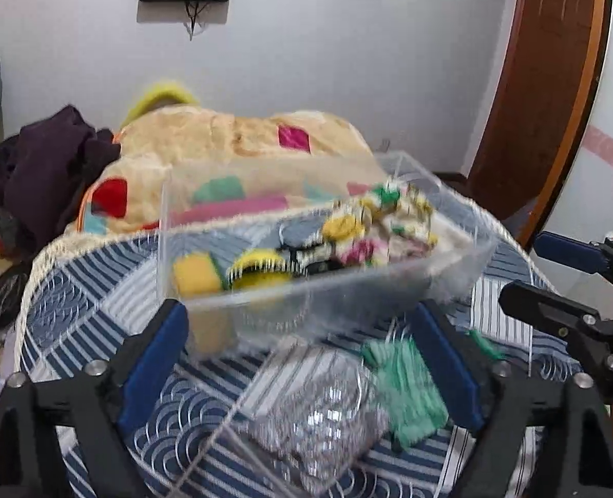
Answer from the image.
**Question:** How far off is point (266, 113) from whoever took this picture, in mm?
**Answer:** 1501 millimeters

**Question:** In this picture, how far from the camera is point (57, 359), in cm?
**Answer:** 18.3 centimeters

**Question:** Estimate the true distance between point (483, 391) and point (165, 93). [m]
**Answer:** 1.548 meters

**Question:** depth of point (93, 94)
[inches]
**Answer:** 43.0 inches

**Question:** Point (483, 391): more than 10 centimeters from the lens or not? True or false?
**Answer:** False

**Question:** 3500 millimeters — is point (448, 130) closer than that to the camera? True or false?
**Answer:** True

